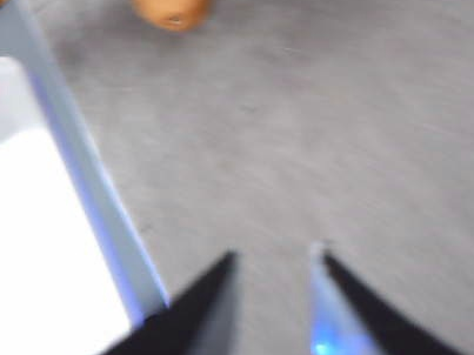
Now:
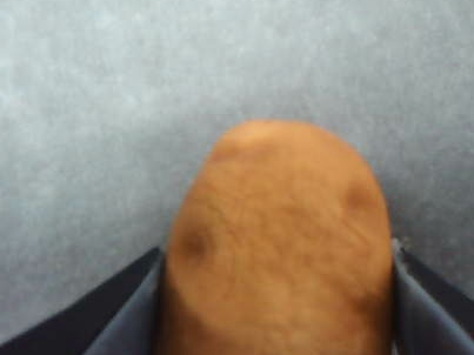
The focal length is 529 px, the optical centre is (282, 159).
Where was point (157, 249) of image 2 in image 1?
on the gripper
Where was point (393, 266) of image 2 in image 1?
on the gripper
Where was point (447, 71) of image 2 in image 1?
out of view
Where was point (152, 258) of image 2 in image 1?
on the gripper
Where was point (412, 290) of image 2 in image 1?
on the gripper
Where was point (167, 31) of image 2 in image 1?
out of view
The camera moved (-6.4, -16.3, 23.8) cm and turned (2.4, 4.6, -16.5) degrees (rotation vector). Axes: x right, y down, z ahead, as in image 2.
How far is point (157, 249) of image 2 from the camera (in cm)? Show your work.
Match in image 1: it moves with the camera, so can't triangulate
Depth ≈ 12.7 cm
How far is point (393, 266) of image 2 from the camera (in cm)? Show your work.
Match in image 1: it moves with the camera, so can't triangulate
Depth ≈ 12.0 cm
